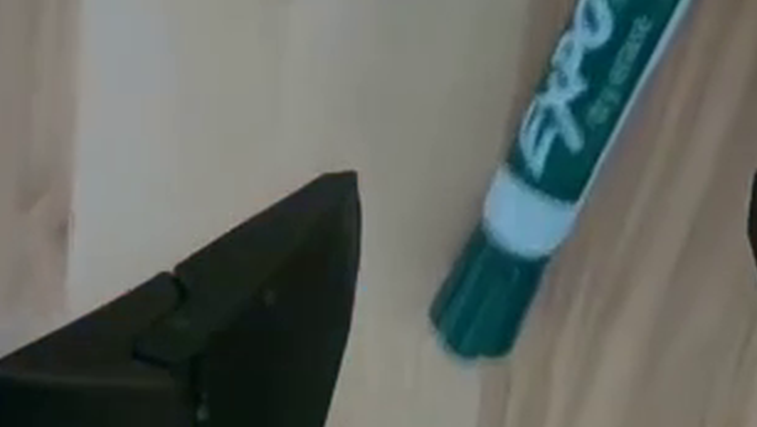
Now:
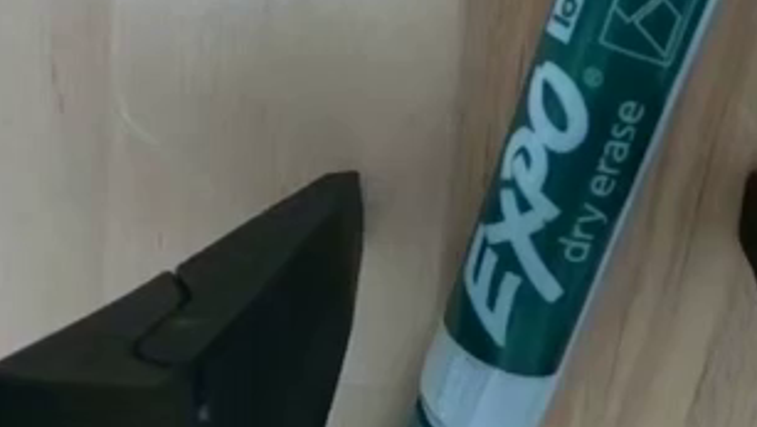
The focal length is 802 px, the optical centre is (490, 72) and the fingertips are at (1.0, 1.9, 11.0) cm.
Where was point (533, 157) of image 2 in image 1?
[573, 50]
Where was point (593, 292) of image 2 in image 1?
[606, 149]
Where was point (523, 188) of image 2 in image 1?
[564, 71]
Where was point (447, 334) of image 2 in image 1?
[505, 167]
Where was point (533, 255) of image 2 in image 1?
[568, 116]
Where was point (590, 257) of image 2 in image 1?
[605, 123]
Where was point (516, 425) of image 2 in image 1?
[544, 240]
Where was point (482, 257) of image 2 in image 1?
[533, 116]
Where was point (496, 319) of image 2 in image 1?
[537, 160]
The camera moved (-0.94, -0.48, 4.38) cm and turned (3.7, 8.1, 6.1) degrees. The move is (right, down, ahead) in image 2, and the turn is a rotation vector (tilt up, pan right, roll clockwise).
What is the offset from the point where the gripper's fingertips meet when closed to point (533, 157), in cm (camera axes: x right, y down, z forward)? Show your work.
Same point in image 1: (573, 50)
Lens distortion: small
Corrected for the turn = (573, 50) rotated by (-3.7, -8.1, -6.1) degrees = (459, 99)
Disparity in x = 459 - 533 = -74 px
Pixels from centre = 459 - 490 = -31 px
Depth = (focal length · move right - pixels from centre · move ahead) / disparity = (802 · (-0.94) - (-31) · 4.38) / (-74) = (-753.88 - (-135.78)) / (-74) = -618.1 / (-74) = 8.4 cm
Right of the camera = (x - centre x) · depth / focal length = (533 - 490) · 8.4 / 802 = 0.5 cm
Down from the camera = (y - centre y) · depth / focal length = (157 - 72) · 8.4 / 802 = 0.9 cm
Offset = (right, down, depth) - fingertips = (0.5, 0.9, 8.4) - (1.0, 1.9, 11.0) = (-0.5, -1.0, -2.6) cm
Between the fingers? no
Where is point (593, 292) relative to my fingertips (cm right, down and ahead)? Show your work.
Same point in image 1: (606, 149)
Lens distortion: small
Corrected for the turn = (606, 149) rotated by (-3.7, -8.1, -6.1) degrees = (503, 194)
Disparity in y = 194 - 292 = -98 px
Pixels from centre = 194 - 72 = 122 px
Depth = (focal length · move down - pixels from centre · move ahead) / disparity = (802 · (-0.48) - 122 · 4.38) / (-98) = (-384.96 - 534.36) / (-98) = -919.32 / (-98) = 9.4 cm
Right of the camera = (x - centre x) · depth / focal length = (593 - 490) · 9.4 / 802 = 1.2 cm
Down from the camera = (y - centre y) · depth / focal length = (292 - 72) · 9.4 / 802 = 2.6 cm
Offset = (right, down, depth) - fingertips = (1.2, 2.6, 9.4) - (1.0, 1.9, 11.0) = (0.2, 0.7, -1.6) cm
Between the fingers? yes
